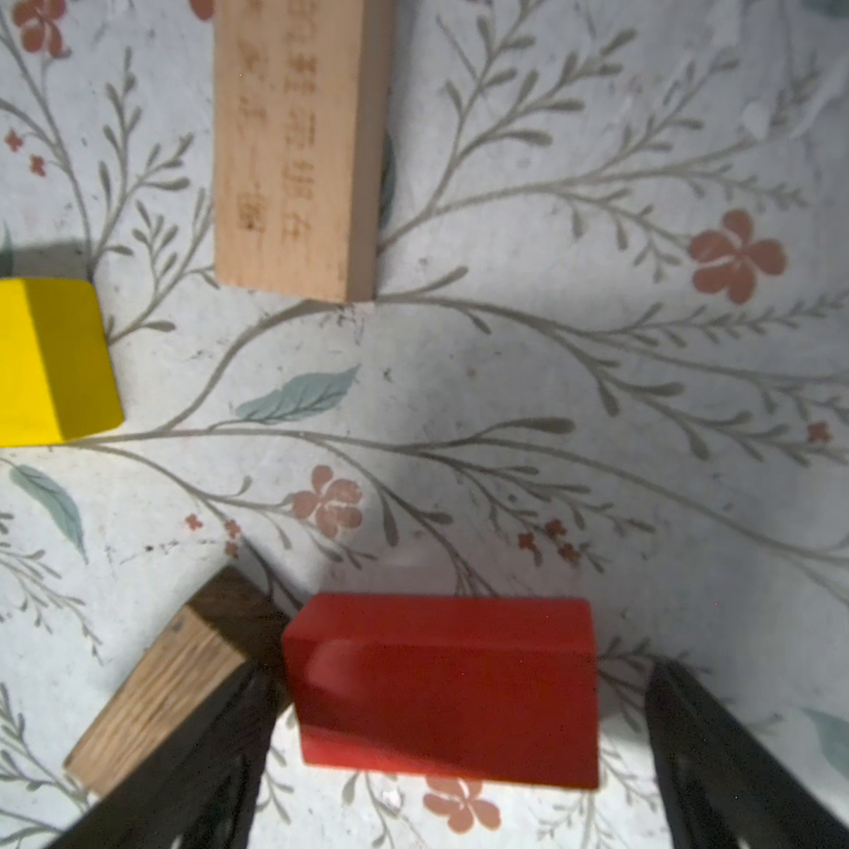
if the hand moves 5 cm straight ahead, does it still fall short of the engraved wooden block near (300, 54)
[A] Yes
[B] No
B
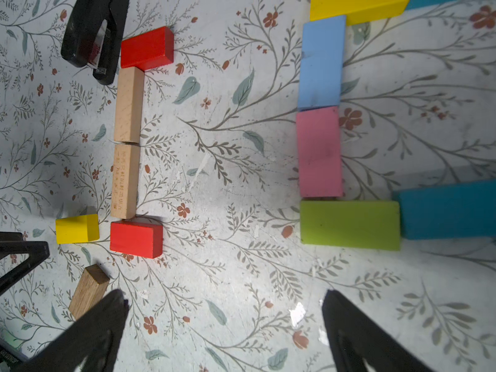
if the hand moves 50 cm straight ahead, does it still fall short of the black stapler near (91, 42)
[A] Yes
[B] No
B
